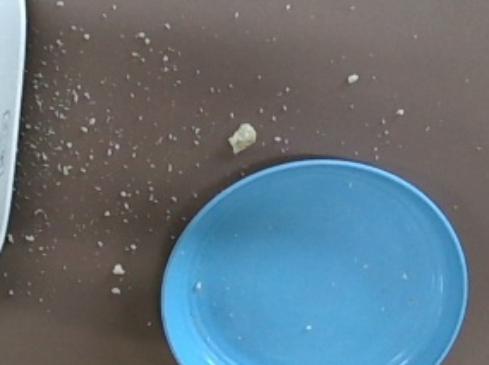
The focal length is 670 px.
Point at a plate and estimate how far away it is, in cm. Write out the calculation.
Position in the image: (314, 295)
Edges: (162, 293), (465, 293)
Apparent span = 465 - 162 = 303 px
Real span ≈ 19.6 cm
Depth = focal length · real span / apparent span = 670 · 19.6 / 303 = 43.3 cm
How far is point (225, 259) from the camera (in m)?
0.438
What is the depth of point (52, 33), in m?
0.388
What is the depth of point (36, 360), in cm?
47.6
